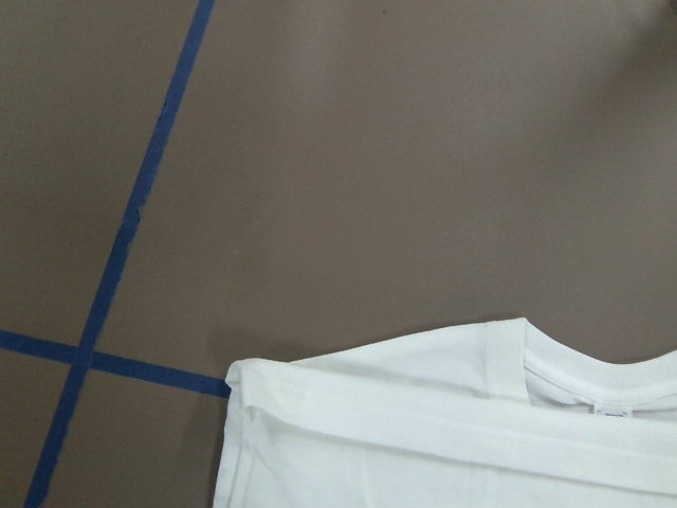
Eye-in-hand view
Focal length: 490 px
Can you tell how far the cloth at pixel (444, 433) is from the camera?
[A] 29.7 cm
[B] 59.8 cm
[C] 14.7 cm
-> [A]
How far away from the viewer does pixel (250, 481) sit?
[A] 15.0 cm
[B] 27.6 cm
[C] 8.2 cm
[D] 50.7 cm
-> [B]
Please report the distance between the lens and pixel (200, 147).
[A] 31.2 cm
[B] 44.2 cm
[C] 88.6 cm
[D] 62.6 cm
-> [A]
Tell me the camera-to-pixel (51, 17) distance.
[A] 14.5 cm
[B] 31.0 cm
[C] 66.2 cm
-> [B]
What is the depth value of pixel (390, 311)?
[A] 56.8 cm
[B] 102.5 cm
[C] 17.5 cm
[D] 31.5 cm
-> [D]
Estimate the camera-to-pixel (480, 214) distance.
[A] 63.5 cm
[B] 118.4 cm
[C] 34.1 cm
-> [C]
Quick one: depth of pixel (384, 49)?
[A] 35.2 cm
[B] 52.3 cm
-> [A]
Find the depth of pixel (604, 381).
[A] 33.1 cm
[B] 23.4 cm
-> [A]
